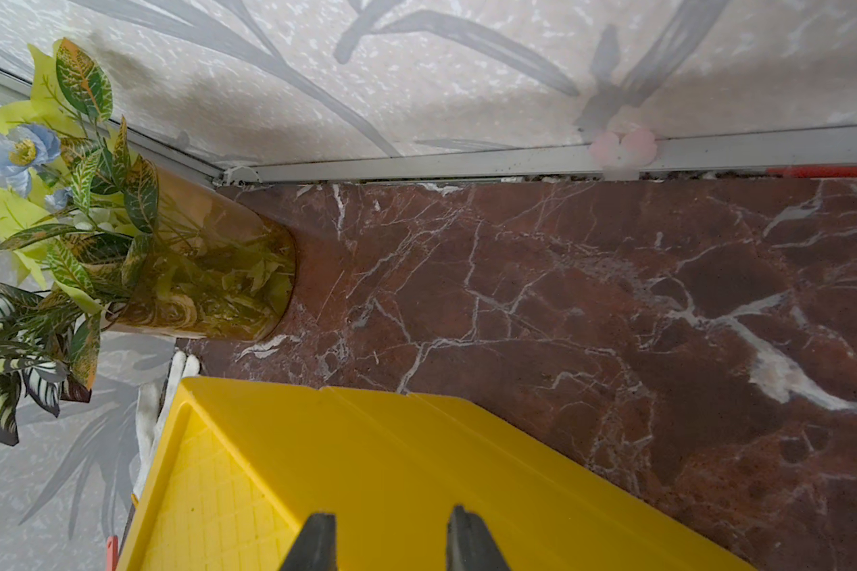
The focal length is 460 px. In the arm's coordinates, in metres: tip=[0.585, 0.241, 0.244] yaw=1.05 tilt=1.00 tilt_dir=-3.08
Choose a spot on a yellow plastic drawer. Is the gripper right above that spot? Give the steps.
Yellow plastic drawer: pixel (577, 524)
Spot straight below the gripper: (652, 471)
Error right in the image ≈ -0.009 m
Error up in the image ≈ -0.015 m
Image right, in the arm's axes = (cos(yaw), sin(yaw)) = (cos(1.05), sin(1.05)) = (0.498, 0.867)
Image up, in the arm's axes = (-sin(yaw), cos(yaw)) = (-0.867, 0.498)
Move = error right · image right + error up · image up = -0.009 · (0.498, 0.867) + (-0.015) · (-0.867, 0.498) = (0.009, -0.015) m
Goal = tip + move = (0.585, 0.241) + (0.009, -0.015) = (0.594, 0.226) m
Length of the move = √(0.009² + (-0.015)²) = 0.017 m
Lined up (within 0.02 m)? 0.017 < 0.02, so yes
